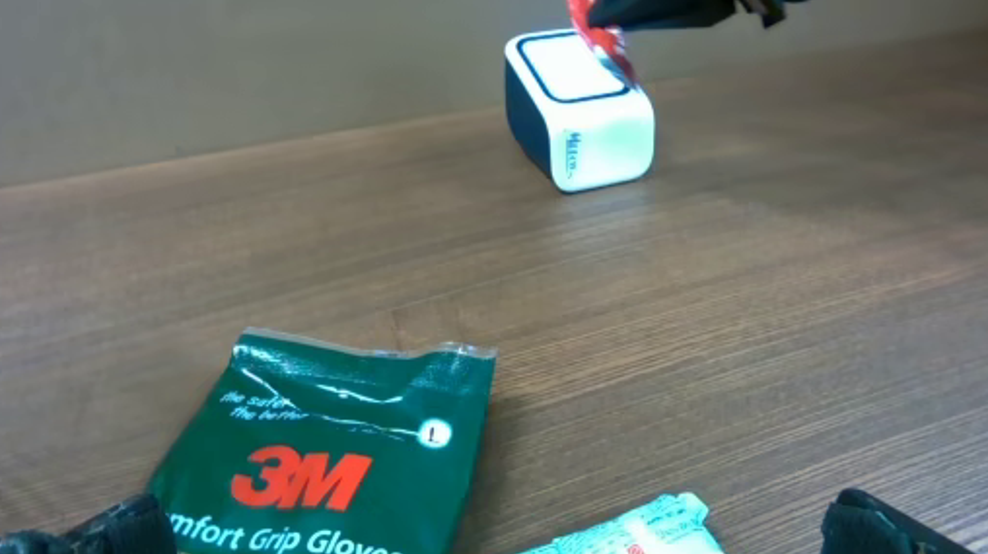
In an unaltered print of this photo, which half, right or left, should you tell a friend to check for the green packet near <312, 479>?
Left.
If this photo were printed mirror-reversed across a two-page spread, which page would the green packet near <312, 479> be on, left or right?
Right.
